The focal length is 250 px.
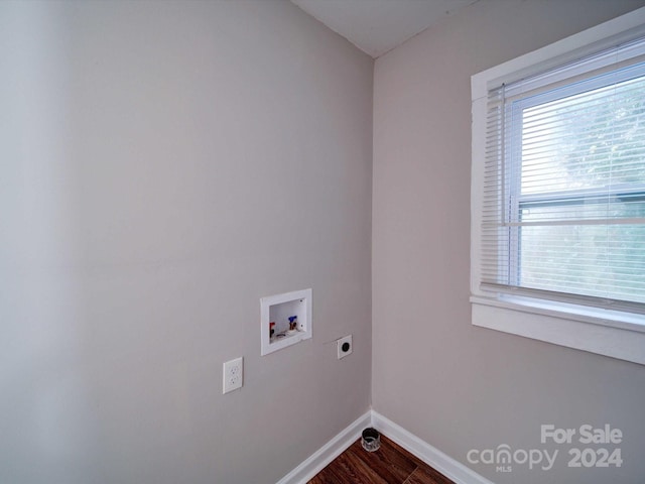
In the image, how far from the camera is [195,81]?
36.2 inches

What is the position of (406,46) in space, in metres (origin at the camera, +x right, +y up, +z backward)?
(0.49, 1.14, -1.44)

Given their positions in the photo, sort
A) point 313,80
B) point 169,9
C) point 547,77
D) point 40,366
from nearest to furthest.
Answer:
point 40,366
point 169,9
point 547,77
point 313,80

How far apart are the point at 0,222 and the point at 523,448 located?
2.04 meters

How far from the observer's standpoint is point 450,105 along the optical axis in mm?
1274

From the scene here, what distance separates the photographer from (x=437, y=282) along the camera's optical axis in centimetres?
135

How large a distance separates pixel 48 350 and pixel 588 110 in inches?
78.3

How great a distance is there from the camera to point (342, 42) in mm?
1420

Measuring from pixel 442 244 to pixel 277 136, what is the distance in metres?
1.01

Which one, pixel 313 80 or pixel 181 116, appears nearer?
pixel 181 116

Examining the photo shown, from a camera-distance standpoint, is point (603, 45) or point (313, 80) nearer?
point (603, 45)

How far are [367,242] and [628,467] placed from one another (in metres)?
1.36

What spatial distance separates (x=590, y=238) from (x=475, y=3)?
1.18 m

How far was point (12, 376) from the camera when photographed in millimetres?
646

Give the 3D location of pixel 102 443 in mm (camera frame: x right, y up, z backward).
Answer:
(-687, -627, -770)

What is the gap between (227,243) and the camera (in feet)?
3.32

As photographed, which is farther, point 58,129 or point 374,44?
point 374,44

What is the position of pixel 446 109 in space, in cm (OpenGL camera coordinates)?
(65, 69, -129)

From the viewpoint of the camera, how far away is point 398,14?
1256mm

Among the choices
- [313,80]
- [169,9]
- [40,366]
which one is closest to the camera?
[40,366]

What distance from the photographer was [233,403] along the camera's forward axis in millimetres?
1046

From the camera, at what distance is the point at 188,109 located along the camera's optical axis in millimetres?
906

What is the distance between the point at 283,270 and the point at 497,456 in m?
1.35
